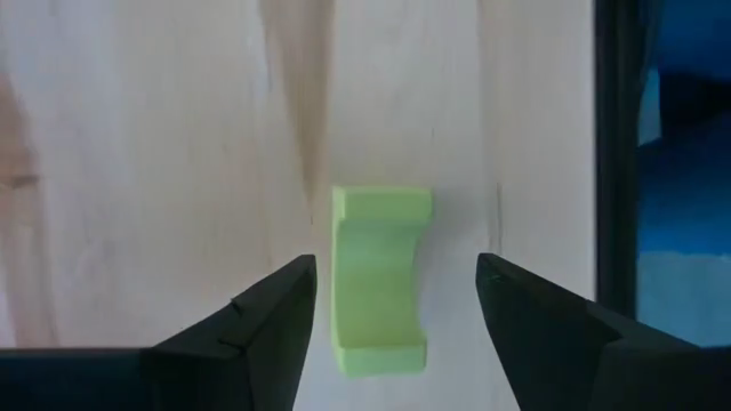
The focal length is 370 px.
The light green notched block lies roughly 2.9 centimeters from the fingertips.
